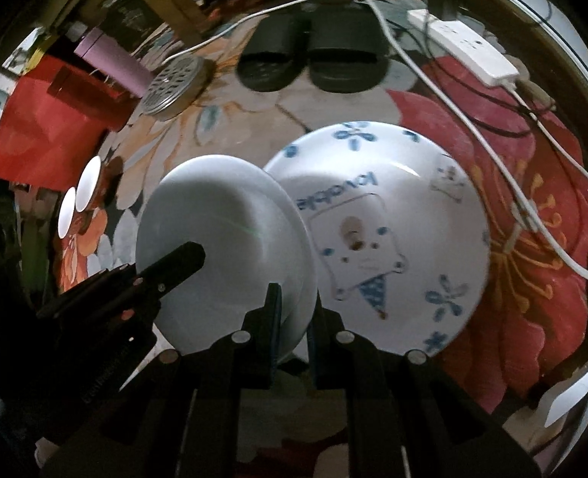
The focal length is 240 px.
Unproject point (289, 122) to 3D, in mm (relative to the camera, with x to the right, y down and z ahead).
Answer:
(-5, -135, 248)

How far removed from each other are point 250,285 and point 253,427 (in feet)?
0.64

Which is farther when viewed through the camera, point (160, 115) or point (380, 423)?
point (160, 115)

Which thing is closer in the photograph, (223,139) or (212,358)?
(212,358)

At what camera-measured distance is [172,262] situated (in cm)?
12.2

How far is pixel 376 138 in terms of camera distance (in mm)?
169

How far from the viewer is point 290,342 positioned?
0.290 ft

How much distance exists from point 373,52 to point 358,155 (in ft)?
0.50

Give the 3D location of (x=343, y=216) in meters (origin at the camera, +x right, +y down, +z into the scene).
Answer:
(0.040, -0.018, 0.185)

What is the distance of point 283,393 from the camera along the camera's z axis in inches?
7.87

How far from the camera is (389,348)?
14.1 cm

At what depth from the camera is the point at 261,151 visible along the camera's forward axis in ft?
0.82

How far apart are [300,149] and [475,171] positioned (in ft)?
0.60

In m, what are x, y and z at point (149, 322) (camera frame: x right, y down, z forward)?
(-0.066, 0.039, 0.088)

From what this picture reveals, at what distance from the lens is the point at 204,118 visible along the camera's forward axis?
0.950 ft

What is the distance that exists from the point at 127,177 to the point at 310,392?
0.42 meters

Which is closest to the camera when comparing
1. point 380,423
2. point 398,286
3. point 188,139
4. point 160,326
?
point 380,423

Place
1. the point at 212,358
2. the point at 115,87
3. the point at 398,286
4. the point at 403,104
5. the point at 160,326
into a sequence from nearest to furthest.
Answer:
the point at 212,358
the point at 160,326
the point at 398,286
the point at 403,104
the point at 115,87

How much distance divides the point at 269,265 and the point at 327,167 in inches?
4.07

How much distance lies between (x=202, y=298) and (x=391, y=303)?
13.4 centimetres

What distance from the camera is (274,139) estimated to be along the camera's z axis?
0.25 metres

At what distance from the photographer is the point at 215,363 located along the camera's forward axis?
0.06 metres

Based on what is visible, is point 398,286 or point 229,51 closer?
point 398,286
